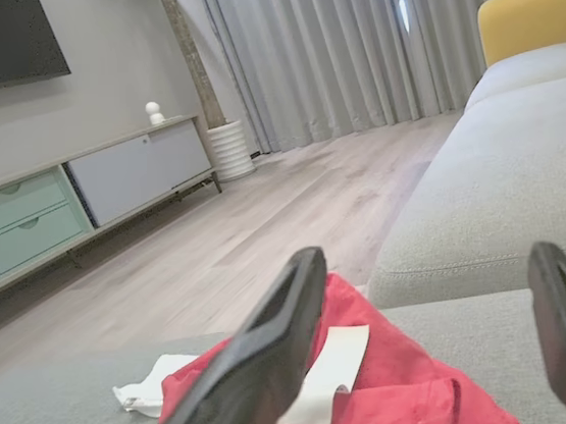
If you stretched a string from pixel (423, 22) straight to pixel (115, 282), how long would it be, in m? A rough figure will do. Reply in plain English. Looks like 2.6 m.
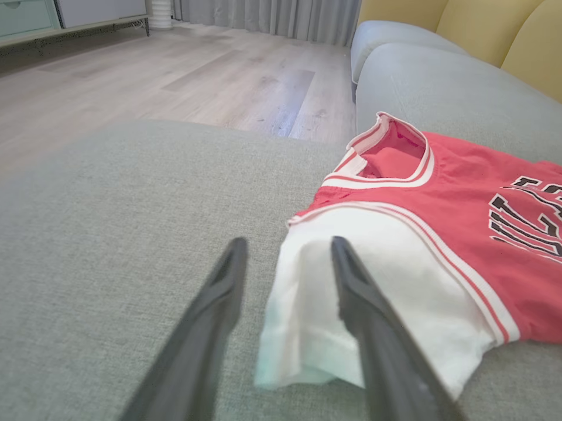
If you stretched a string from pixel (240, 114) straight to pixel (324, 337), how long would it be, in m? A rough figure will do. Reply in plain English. Looks like 1.3 m.
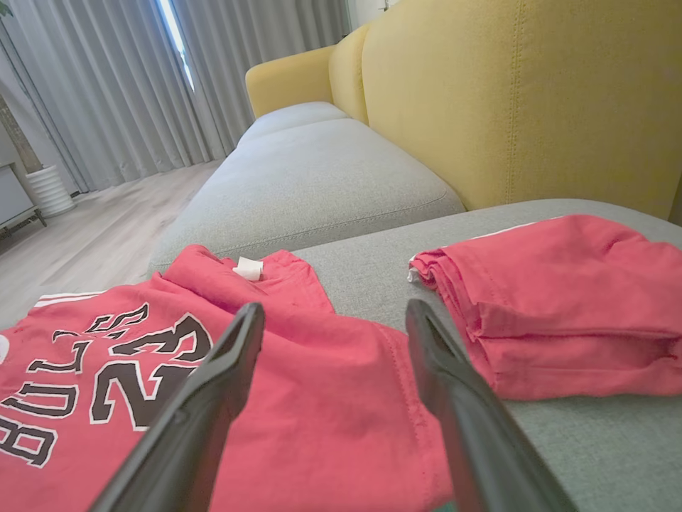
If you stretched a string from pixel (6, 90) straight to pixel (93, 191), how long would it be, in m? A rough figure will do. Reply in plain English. Looks like 1.0 m.
